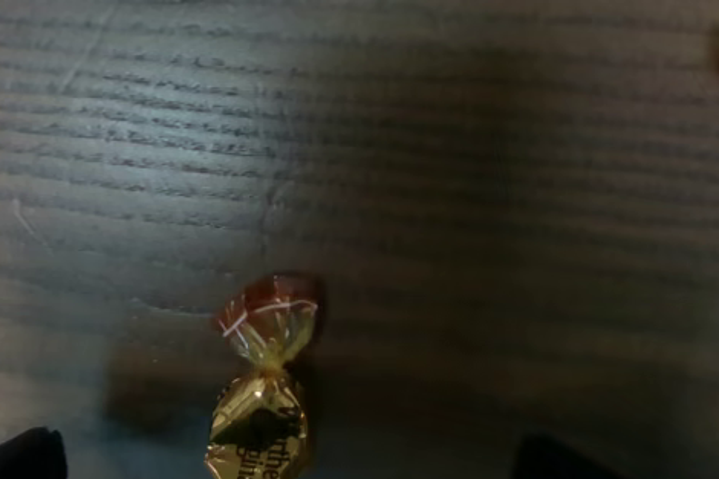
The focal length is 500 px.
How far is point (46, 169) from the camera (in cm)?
9.6
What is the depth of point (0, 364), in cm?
10.6
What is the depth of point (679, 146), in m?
0.09
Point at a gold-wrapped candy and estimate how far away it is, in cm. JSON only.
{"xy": [265, 320], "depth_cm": 9.2}
